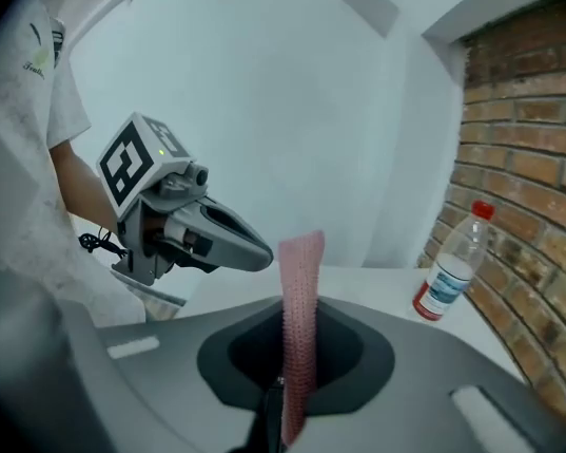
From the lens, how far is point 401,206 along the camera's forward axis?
1.271 feet

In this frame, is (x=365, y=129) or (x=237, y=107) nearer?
(x=365, y=129)

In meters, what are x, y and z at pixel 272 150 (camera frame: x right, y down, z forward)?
(-0.036, -0.236, 0.467)

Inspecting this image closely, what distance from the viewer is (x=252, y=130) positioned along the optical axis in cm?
46.2

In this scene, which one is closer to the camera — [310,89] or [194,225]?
[194,225]

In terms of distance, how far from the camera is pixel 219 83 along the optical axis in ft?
1.392

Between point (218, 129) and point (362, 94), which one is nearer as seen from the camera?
point (362, 94)

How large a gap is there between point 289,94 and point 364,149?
0.282 metres

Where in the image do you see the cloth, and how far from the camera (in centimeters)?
(301, 314), 7.6 centimeters

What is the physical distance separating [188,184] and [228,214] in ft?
0.187

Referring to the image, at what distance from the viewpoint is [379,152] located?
376mm

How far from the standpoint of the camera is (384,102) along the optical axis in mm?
332

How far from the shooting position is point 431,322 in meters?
0.170

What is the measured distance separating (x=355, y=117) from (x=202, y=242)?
1.602 feet

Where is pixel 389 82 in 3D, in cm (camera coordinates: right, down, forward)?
(29.5, -41.8, 29.6)

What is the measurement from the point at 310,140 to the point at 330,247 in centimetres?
34.2

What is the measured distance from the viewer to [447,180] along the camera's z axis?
306 mm

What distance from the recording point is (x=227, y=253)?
14.4 cm
